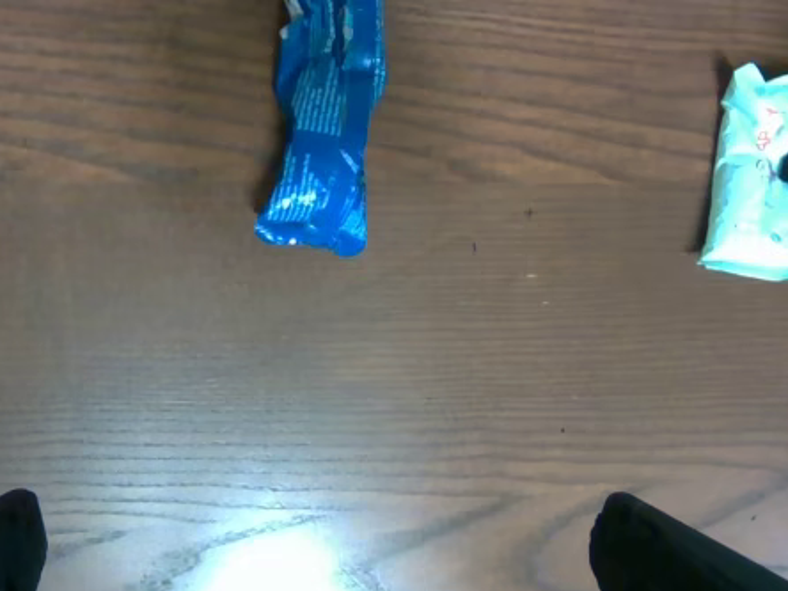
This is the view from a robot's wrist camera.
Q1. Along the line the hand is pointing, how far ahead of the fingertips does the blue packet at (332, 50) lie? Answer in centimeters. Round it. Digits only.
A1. 24

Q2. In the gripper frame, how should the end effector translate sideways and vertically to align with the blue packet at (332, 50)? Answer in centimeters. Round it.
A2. right: 1, up: 7

